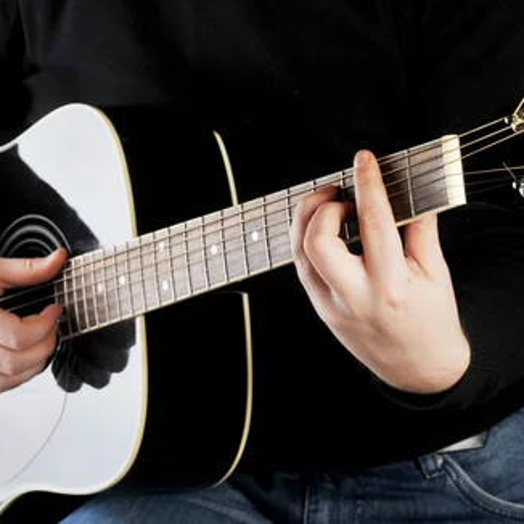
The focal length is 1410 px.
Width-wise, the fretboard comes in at 0.2 feet.
